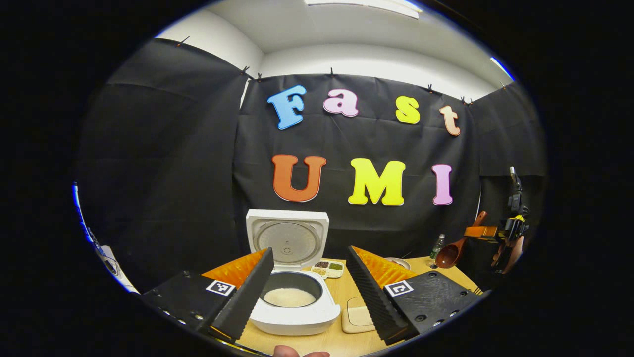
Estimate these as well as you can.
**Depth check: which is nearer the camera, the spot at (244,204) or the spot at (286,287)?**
the spot at (286,287)

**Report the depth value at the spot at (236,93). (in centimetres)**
78.5cm

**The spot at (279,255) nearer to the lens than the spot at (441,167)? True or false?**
true

